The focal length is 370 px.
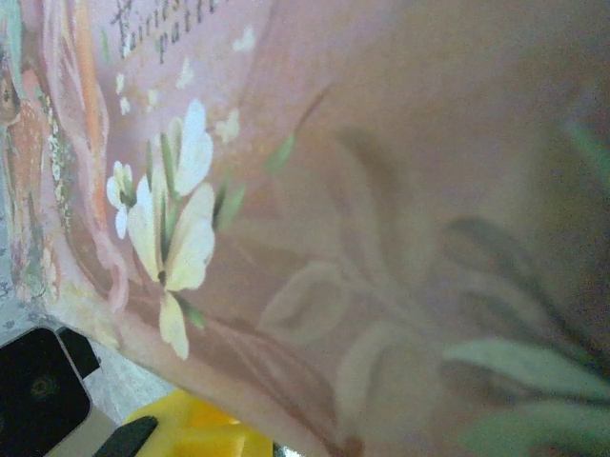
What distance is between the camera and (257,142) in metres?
0.063

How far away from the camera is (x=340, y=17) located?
2.13 inches

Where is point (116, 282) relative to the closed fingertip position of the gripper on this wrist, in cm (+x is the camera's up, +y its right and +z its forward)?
(2.2, -4.9, 0.1)

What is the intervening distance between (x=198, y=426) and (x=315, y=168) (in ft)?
0.150

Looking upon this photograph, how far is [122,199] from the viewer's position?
0.288 feet

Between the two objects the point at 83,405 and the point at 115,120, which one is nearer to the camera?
the point at 115,120

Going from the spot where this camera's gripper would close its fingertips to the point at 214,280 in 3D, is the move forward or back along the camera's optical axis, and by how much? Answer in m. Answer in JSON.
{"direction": "back", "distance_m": 0.024}

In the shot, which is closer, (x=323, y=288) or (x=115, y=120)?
(x=323, y=288)

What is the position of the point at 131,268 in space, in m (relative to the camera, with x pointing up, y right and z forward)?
(-0.009, -0.042, 0.089)

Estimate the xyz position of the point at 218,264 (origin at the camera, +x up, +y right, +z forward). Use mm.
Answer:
(-7, -16, 69)

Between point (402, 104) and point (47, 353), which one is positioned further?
point (47, 353)

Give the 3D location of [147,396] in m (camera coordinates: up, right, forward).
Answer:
(-0.157, -0.149, 0.346)

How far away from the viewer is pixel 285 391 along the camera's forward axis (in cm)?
6.2

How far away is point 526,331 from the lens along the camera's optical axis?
0.149 ft

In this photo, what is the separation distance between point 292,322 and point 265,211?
1.9 centimetres

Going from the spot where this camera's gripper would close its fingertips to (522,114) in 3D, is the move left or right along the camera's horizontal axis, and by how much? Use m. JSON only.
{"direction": "right", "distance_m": 0.025}

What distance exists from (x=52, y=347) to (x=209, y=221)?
0.118 metres

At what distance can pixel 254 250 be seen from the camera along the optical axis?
0.065 meters

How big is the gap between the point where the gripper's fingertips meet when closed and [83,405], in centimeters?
10.9

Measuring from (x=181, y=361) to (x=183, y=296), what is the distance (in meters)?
0.015

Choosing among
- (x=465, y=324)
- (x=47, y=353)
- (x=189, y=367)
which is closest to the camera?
(x=465, y=324)

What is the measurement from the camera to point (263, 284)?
0.209 ft

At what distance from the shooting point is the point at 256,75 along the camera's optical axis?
0.201 ft

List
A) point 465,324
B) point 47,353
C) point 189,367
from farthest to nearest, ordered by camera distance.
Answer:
point 47,353 > point 189,367 > point 465,324

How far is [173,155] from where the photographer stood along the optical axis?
74mm
